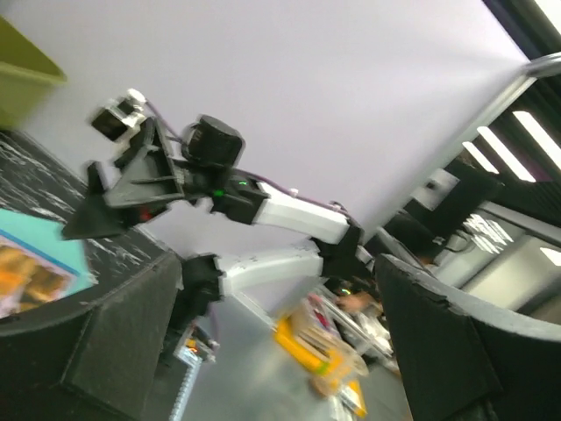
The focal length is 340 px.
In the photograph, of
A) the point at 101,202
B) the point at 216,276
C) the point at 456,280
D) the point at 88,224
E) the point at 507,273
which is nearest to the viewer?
the point at 88,224

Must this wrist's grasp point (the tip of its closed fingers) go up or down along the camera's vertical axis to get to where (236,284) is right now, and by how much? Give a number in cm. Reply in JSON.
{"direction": "down", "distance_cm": 10.5}

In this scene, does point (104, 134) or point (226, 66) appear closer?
point (104, 134)

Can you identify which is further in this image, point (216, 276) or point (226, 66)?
point (226, 66)

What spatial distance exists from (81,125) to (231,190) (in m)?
0.59

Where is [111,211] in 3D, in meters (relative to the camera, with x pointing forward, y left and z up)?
(0.421, 0.211, 0.002)

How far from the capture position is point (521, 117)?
228.5 centimetres

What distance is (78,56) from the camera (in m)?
0.82

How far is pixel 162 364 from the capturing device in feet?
1.80

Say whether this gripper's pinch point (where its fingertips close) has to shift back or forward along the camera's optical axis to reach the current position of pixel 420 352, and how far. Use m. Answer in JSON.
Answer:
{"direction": "back", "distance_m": 0.051}

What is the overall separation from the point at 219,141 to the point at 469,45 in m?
0.70

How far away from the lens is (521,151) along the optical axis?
2876mm

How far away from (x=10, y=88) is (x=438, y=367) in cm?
80.5

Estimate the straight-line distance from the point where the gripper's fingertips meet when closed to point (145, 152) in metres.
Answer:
0.27

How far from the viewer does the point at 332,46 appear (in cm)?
80.8

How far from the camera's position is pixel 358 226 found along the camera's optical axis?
0.62 metres

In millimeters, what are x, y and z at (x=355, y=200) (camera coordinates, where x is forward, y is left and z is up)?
(893, -192, 35)

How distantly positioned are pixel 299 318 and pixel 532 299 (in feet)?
11.37

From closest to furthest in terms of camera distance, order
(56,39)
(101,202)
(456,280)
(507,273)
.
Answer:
(101,202) → (56,39) → (507,273) → (456,280)

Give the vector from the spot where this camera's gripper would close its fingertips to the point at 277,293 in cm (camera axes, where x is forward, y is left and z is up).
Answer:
(76.3, 1.0, -19.3)

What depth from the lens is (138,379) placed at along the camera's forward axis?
0.357 feet

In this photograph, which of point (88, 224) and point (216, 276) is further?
point (216, 276)

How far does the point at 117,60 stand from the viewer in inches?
32.29

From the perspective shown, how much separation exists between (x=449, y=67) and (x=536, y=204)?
3240 mm

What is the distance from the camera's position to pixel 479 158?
3.29m

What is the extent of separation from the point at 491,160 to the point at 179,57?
10.840 ft

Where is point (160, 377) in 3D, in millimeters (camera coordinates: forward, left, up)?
(527, 188, -255)
